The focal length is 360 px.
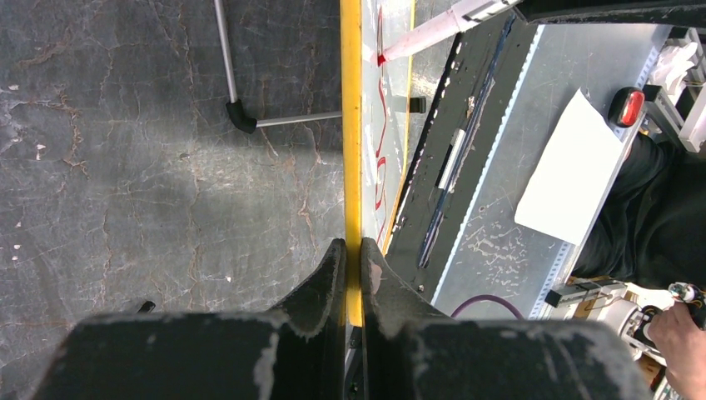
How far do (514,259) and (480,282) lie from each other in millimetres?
82

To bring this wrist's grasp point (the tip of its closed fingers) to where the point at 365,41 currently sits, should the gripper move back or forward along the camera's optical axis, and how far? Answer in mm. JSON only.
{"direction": "back", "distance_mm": 37}

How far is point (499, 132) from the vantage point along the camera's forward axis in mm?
439

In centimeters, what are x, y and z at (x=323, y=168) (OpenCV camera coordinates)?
(-3.0, -2.8, 31.1)

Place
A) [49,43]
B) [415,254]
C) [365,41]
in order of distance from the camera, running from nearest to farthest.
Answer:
[365,41] < [49,43] < [415,254]

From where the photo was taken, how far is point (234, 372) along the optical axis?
0.031 m

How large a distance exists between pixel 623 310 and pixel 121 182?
1.065 m

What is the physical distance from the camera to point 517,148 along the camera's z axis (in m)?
0.475

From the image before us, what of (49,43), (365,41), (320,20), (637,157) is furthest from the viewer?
(637,157)

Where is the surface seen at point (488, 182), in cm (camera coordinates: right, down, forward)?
(16.6, -2.5, 46.1)

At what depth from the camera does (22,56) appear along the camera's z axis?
0.594ft

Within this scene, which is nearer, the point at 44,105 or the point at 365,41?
the point at 365,41

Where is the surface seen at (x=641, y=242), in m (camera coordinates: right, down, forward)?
(0.734, 0.105, 0.924)

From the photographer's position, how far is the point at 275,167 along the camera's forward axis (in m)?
0.285

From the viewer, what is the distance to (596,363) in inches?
1.24

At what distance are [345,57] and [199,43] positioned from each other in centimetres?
16.1

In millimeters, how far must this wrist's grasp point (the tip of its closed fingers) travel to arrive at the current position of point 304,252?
190

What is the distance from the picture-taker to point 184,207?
25.4cm

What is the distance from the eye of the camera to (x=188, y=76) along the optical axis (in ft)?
0.745

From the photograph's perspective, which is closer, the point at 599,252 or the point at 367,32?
the point at 367,32

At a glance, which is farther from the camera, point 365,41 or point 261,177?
point 261,177

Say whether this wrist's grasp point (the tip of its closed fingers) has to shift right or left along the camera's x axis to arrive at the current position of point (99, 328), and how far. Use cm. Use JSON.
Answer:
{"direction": "left", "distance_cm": 2.3}

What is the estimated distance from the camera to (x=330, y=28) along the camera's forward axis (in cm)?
27.0

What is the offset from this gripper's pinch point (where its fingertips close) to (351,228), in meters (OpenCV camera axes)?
(-0.001, -0.009, -0.019)

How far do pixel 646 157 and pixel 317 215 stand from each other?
927 millimetres

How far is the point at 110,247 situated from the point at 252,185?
0.102 m

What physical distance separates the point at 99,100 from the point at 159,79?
0.113 feet
